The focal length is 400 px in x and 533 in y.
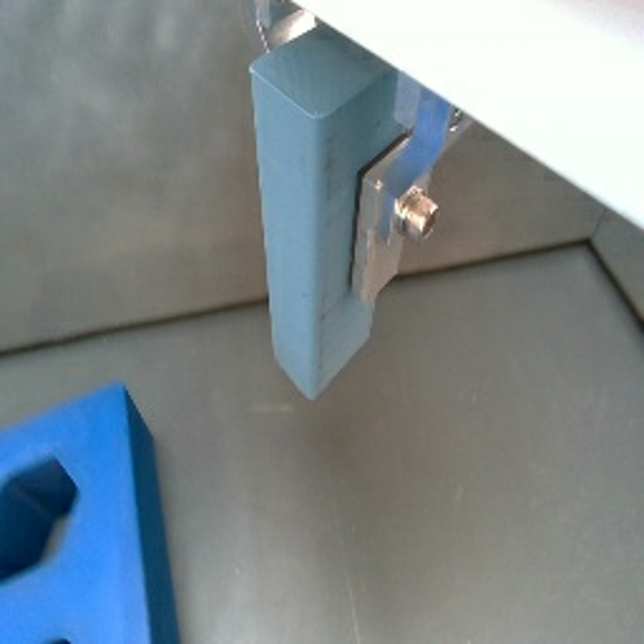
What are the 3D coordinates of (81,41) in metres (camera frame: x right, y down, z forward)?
(-0.154, -0.140, 0.257)

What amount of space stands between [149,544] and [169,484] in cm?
5.2

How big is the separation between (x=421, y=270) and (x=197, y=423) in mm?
192

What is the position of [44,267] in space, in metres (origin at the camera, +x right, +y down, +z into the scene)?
(-0.190, -0.030, 0.274)

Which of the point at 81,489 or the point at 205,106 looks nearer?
the point at 81,489

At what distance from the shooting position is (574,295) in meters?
0.31

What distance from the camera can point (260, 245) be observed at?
0.963 feet

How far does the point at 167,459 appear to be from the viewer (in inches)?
9.78

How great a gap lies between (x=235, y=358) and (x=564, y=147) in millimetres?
244

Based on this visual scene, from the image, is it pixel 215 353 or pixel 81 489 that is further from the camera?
pixel 215 353

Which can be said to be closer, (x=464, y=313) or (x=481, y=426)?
(x=481, y=426)

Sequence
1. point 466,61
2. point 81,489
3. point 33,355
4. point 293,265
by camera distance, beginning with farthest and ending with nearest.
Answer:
point 33,355 → point 81,489 → point 293,265 → point 466,61

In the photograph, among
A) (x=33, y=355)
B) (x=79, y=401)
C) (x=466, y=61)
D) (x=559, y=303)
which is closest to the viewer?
(x=466, y=61)

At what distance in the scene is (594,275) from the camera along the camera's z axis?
324 millimetres

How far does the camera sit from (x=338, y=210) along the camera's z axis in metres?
0.12

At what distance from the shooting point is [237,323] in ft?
0.98

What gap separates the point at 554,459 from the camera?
249 millimetres

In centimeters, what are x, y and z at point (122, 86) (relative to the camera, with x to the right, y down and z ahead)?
(-13.0, -12.1, 26.4)

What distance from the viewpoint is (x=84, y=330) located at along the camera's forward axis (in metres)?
0.28

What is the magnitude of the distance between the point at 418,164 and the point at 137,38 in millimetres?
239

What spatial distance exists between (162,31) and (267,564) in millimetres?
265

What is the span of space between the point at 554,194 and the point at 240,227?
25.6 centimetres

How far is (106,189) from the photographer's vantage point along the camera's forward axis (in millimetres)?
272
